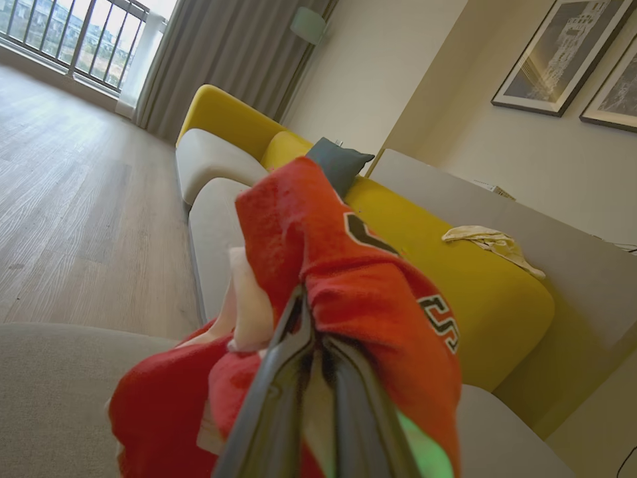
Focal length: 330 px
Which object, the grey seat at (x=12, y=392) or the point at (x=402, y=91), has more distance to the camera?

the point at (x=402, y=91)

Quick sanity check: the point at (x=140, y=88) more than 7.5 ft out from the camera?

yes

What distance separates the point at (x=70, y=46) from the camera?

8.8 ft

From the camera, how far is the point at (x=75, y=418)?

1.0 ft

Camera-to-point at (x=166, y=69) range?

9.6 ft

